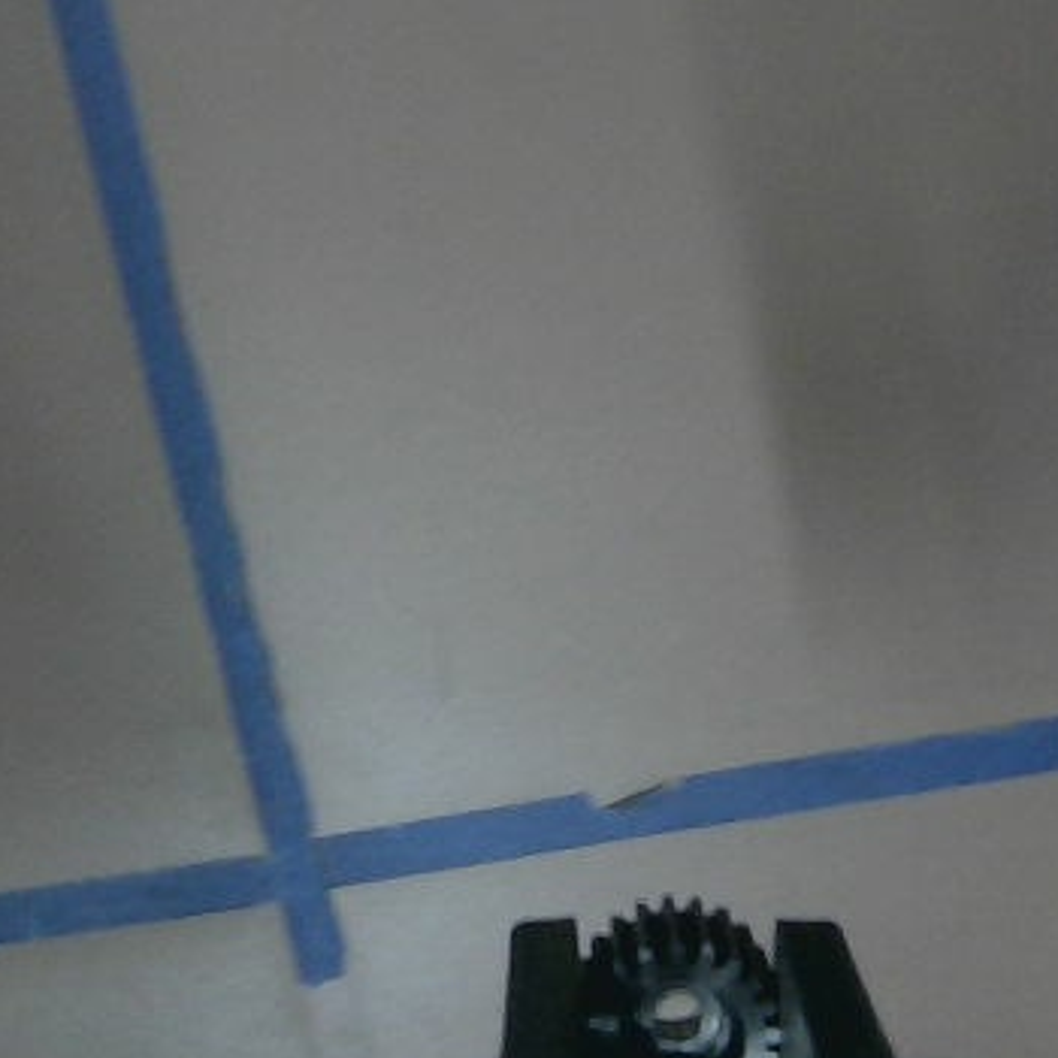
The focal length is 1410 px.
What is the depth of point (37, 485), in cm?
24.5
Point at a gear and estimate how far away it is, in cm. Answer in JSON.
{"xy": [681, 1005], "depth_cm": 14.5}
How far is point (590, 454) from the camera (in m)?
0.24
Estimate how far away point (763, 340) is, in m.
0.23
